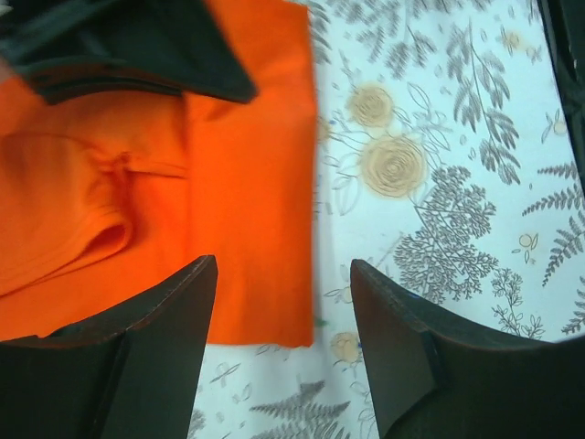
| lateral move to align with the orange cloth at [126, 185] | Left 4.0in |
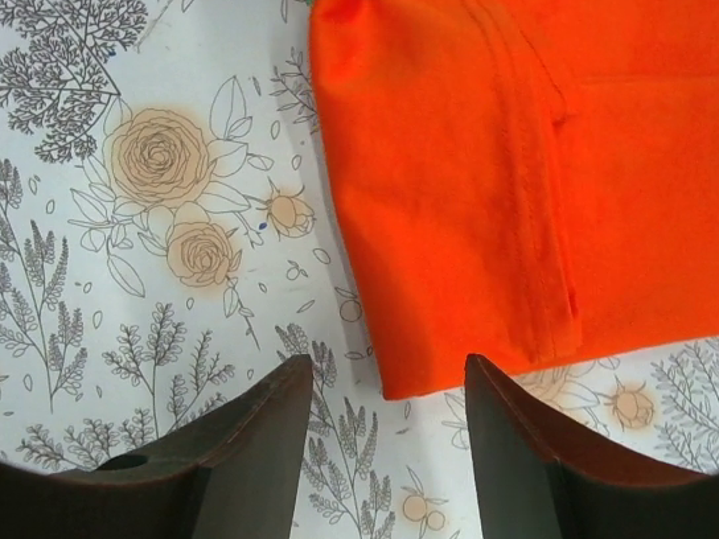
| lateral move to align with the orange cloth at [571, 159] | Right 3.0in |
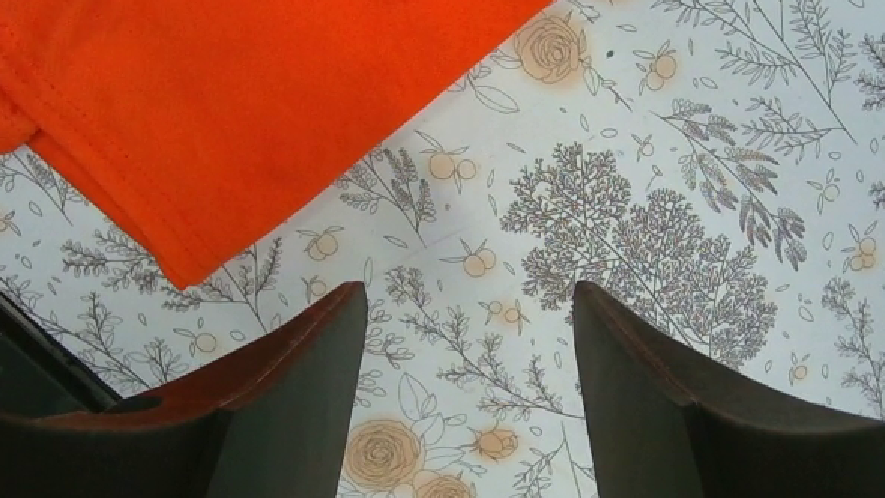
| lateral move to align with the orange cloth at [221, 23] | Left 3.7in |
